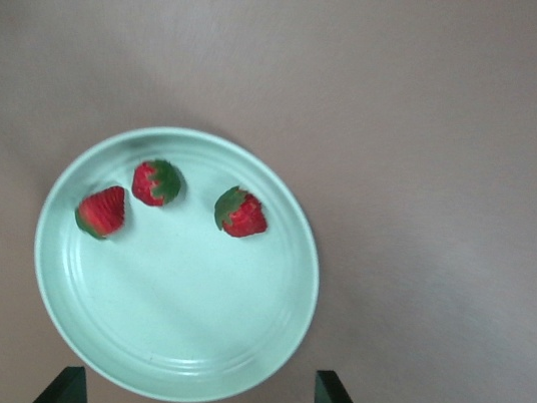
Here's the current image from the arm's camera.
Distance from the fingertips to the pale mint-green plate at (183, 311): 5.3 in.
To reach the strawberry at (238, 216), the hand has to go right.
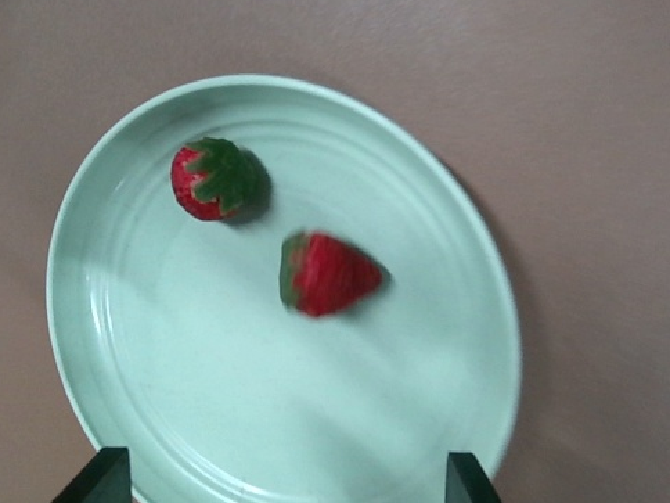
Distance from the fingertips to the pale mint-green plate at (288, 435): 2.8 in.
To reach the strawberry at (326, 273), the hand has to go right.
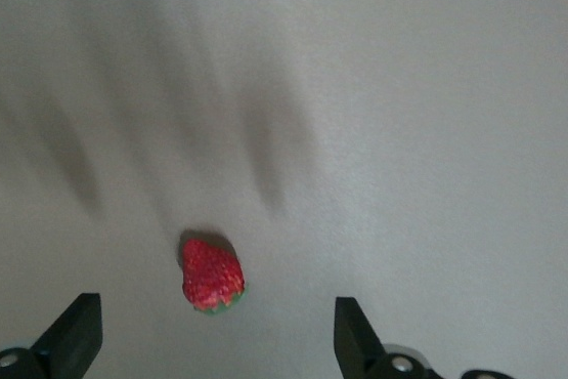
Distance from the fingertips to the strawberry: 1.2 in.
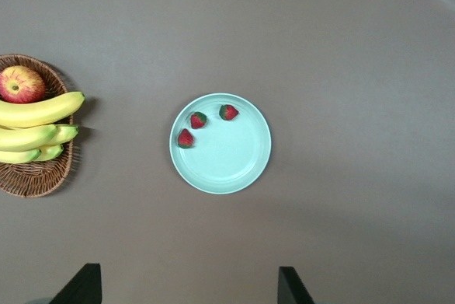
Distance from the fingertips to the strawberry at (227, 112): 17.5 in.
